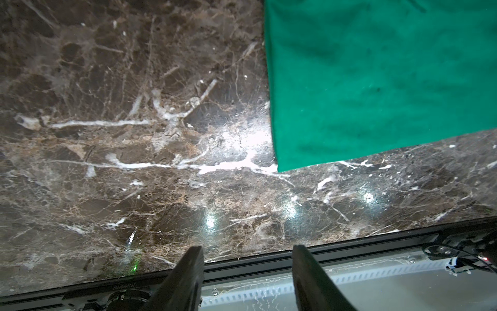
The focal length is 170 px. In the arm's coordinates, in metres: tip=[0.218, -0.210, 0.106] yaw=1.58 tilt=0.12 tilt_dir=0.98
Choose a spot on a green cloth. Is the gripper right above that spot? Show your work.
Green cloth: at (382, 71)
Spot straight below the gripper: (237, 156)
Gap right in the image ≈ 0.123 m
Gap up in the image ≈ 0.074 m
Image right, in the arm's axes = (cos(yaw), sin(yaw)) = (cos(1.58), sin(1.58)) = (-0.009, 1.000)
Image up, in the arm's axes = (-sin(yaw), cos(yaw)) = (-1.000, -0.009)
Move = gap right * image right + gap up * image up = 0.123 * (-0.009, 1.000) + 0.074 * (-1.000, -0.009) = (-0.075, 0.122) m
Target = tip + move = (0.218, -0.210) + (-0.075, 0.122) = (0.143, -0.088) m
Length of the move = sqrt((-0.075)^2 + 0.122^2) = 0.143 m
Lined up (within 0.02 m)? 0.143 >= 0.02, so no
